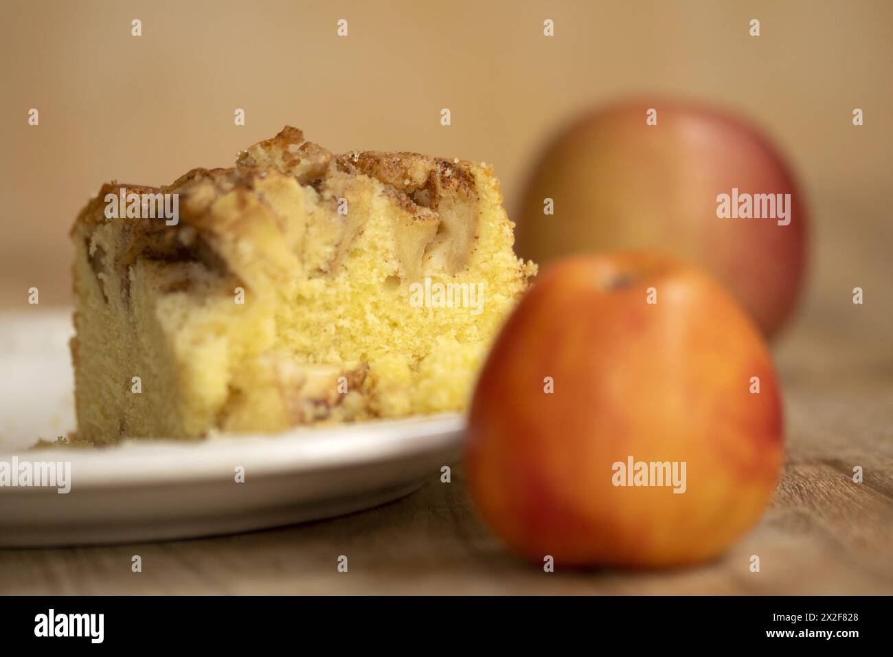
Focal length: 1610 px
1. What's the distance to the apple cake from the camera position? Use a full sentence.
Measured from the camera, the apple cake is 31.6 centimeters away.
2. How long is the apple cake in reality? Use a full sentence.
A ruler laid along the apple cake would read about 9.3 centimeters.
